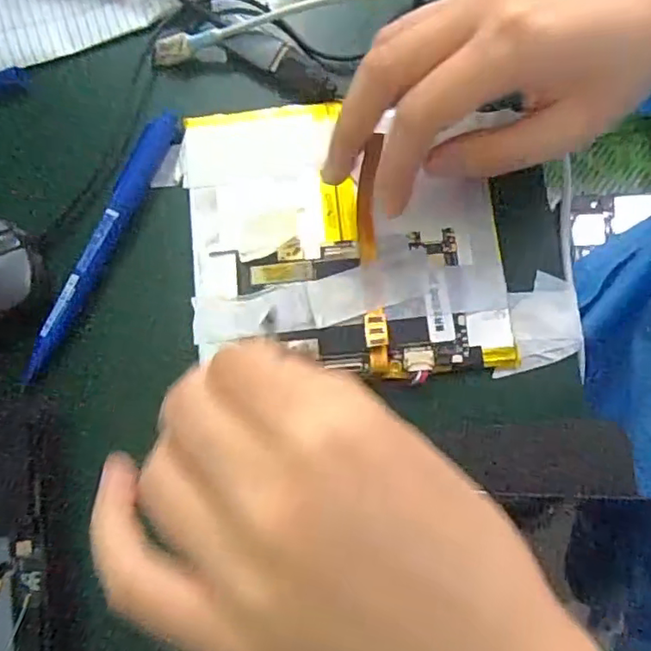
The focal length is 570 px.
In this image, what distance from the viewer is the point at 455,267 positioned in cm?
23.8

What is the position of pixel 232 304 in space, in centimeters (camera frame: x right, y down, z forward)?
(-3.9, -0.9, 24.0)

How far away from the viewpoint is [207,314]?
24.1 centimetres

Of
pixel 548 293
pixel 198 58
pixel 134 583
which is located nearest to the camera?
pixel 134 583

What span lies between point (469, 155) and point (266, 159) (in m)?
0.092

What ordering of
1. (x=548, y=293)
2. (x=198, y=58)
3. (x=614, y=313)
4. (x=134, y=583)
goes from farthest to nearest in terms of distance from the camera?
(x=614, y=313)
(x=198, y=58)
(x=548, y=293)
(x=134, y=583)

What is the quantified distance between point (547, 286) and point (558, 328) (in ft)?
0.061

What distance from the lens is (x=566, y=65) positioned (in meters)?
0.186

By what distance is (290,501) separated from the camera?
0.120 m

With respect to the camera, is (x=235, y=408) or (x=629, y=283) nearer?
(x=235, y=408)

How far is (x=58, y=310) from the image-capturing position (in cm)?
24.1

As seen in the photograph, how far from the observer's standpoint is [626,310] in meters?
0.328

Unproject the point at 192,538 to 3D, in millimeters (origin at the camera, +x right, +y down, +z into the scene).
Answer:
(-31, 49, 132)

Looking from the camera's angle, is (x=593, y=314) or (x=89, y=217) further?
(x=593, y=314)

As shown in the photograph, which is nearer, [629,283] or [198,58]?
[198,58]

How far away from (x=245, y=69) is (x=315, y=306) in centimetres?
11.9

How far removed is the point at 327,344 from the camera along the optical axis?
234 millimetres

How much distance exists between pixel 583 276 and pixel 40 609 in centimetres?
35.0

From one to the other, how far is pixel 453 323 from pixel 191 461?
13.1 centimetres

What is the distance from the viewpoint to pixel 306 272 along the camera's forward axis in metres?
0.241

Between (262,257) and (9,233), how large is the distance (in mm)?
109

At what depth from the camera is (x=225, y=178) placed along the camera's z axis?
25.3cm

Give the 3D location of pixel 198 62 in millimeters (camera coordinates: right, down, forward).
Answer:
(-59, -122, 265)
